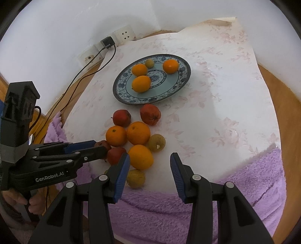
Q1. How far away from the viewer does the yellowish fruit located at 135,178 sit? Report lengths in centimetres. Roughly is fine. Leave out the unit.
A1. 14

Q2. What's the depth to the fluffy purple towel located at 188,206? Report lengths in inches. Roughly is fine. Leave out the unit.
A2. 4

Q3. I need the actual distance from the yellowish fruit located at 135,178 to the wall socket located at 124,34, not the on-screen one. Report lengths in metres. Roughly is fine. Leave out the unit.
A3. 0.55

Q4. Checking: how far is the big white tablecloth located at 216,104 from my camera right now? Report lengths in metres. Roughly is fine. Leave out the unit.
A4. 0.17

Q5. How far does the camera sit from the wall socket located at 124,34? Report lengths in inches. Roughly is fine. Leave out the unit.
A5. 15

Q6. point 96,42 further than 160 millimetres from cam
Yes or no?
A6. Yes

